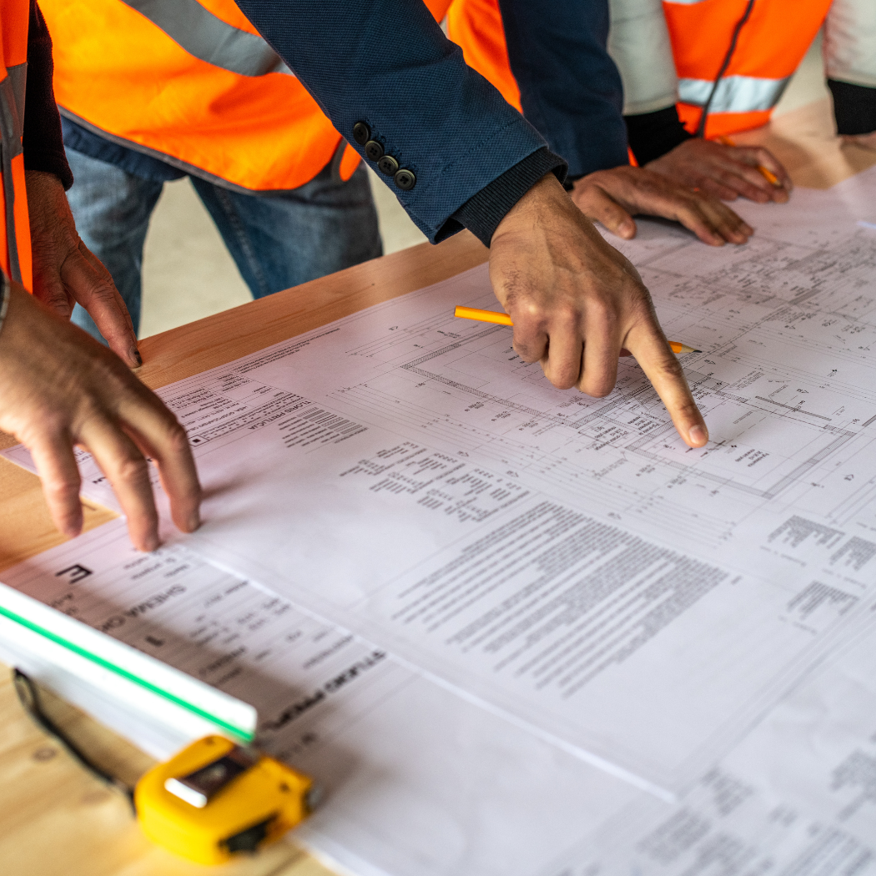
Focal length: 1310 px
| max dimension of the yellow pencil at <507, 322> | 17.3 centimeters |
| the yellow tape measure major axis length | 7.9 centimeters |
| the black shirt cuff at <504, 194> longest dimension | 9.4 centimeters |
| the black shirt cuff at <504, 194> distance from the yellow pencil at <507, 322> | 9.2 centimeters |
